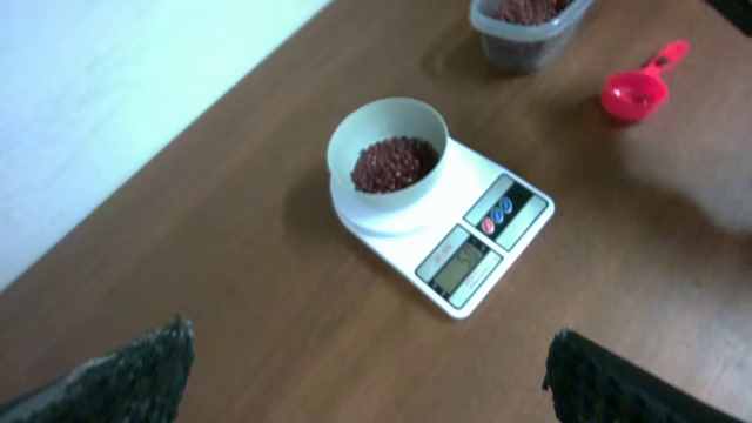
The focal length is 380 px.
Estimate the straight-line distance from the gripper tips to the scale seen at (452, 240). (Unit: inches)
11.4 inches.

